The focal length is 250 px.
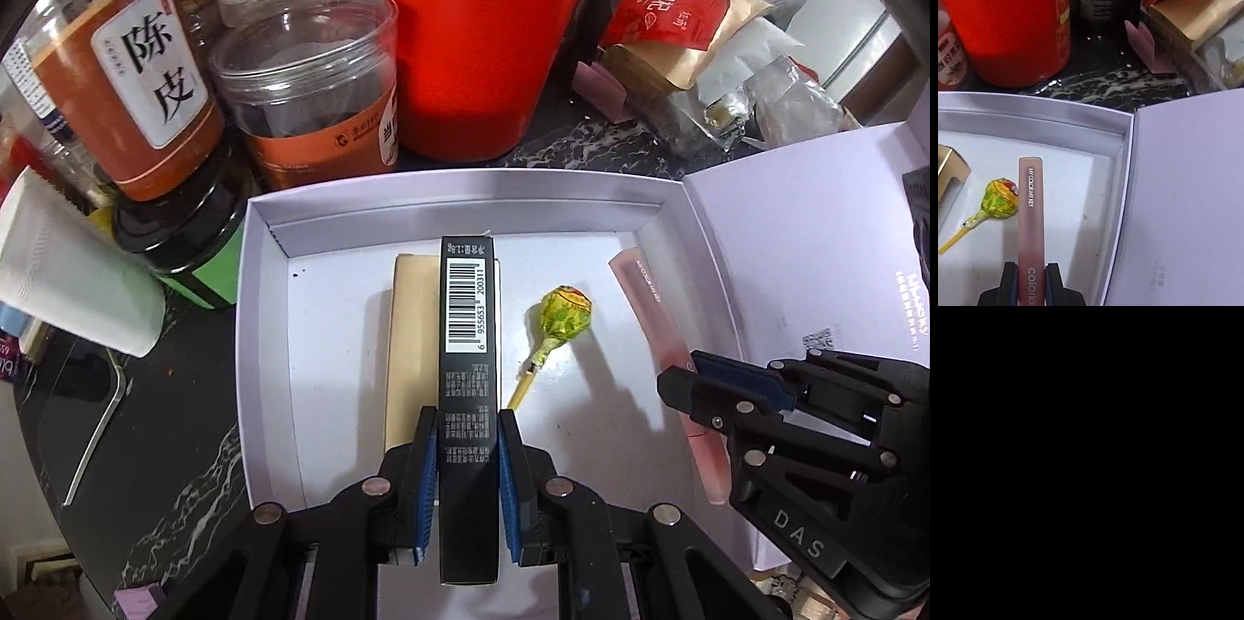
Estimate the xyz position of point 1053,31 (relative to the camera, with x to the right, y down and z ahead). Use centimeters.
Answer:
(-2.4, -10.0, 18.3)

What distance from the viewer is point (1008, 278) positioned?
0.288 feet

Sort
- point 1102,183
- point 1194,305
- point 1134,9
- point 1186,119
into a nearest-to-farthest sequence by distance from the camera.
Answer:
point 1194,305 → point 1186,119 → point 1102,183 → point 1134,9

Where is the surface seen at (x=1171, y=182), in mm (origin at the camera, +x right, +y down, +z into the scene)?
(37, 12, 110)

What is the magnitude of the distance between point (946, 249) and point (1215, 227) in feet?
0.565

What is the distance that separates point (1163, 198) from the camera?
10.8 cm

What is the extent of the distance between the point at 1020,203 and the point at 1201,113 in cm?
10.3

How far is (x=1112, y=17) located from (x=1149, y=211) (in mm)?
213

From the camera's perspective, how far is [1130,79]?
23.9 cm

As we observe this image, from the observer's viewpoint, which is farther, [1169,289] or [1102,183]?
[1102,183]

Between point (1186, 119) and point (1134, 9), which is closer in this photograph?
point (1186, 119)

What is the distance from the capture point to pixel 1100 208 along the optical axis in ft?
0.572

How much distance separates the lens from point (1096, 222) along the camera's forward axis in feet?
0.556

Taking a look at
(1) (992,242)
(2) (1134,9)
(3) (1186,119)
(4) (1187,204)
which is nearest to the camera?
(4) (1187,204)

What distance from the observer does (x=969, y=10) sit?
0.142 meters

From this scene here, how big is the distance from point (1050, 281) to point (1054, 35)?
0.179m

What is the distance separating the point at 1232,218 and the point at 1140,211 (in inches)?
1.72

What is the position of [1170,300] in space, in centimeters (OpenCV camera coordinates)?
(3.5, 5.4, 8.2)

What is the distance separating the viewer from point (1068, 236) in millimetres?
163

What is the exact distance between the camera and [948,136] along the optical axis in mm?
191

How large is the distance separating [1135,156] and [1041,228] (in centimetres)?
6.1

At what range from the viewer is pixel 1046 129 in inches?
6.85
